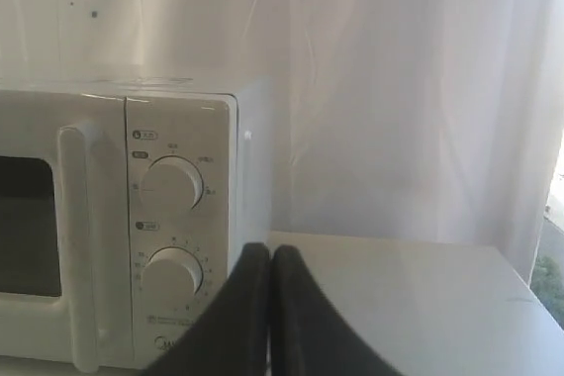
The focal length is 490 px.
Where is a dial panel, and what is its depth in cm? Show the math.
Position in the image: (175, 232)
Endpoints: (130, 232), (233, 231)
Apparent size = √((233 − 130)² + (232 − 231)²) = 103 px
True size ≈ 8.0 cm
Distance from the camera = focal length × true size ÷ apparent size = 490 × 8.0 ÷ 103 = 38.1 cm
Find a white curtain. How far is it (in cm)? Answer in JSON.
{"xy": [402, 82], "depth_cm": 73.7}
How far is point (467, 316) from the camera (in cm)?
55.8
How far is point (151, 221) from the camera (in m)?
0.38
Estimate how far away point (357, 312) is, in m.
0.56
